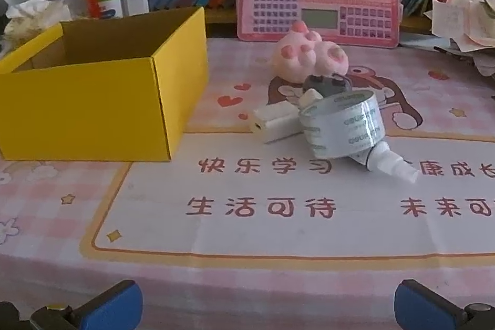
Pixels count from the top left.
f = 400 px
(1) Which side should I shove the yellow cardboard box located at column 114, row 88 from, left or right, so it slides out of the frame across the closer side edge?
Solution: right
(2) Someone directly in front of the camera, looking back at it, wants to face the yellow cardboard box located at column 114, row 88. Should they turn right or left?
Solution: right
